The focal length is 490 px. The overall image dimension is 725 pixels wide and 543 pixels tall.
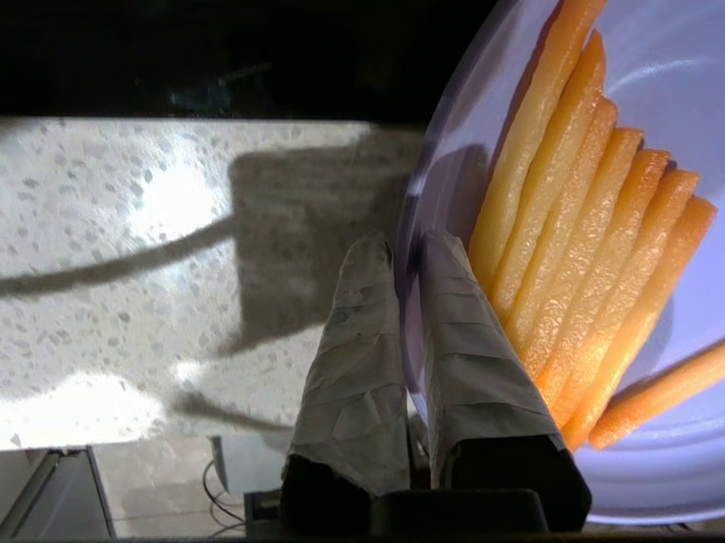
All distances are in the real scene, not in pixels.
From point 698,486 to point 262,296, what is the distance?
169mm

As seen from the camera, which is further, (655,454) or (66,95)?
(655,454)

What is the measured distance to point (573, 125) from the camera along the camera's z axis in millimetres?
134

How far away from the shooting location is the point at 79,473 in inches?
41.52

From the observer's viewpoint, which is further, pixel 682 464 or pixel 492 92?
pixel 682 464

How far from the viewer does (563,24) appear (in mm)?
124

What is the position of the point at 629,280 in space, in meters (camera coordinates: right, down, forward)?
(0.083, 0.003, 0.154)

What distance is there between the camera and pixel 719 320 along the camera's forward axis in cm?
17.3

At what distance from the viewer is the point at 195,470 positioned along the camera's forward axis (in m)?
1.136

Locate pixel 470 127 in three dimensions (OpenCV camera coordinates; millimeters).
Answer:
(29, -38, 132)

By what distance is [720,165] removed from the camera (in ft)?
0.504

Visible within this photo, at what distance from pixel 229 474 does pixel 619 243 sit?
90.1cm

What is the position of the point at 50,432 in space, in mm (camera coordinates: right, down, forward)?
(-104, 54, 161)

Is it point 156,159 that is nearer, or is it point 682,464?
point 156,159

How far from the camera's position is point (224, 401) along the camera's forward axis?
0.548ft

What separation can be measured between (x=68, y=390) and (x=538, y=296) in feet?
0.497

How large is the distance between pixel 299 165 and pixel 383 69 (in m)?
0.035

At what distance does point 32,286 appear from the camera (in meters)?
0.143

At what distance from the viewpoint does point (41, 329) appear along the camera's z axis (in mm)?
148

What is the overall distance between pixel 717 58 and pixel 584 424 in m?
0.118

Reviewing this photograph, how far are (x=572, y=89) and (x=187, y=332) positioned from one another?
0.435 ft
